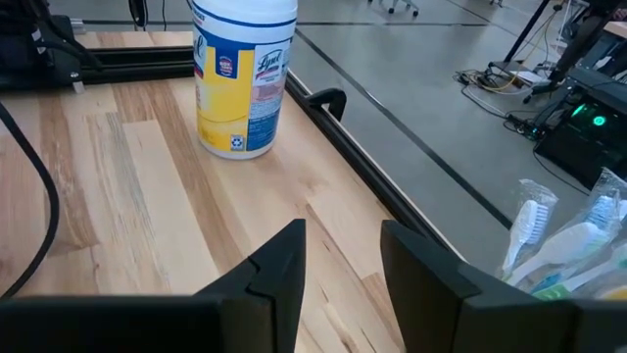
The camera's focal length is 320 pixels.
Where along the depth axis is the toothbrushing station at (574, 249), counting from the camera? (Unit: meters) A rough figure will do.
Roughly 0.19 meters
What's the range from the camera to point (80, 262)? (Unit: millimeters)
Roughly 287 millimeters
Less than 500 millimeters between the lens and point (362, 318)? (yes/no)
Yes
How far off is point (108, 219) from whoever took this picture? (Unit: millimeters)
Roughly 322 millimeters
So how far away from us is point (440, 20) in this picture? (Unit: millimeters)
Roughly 4172 millimeters
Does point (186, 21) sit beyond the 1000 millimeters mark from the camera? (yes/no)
Yes
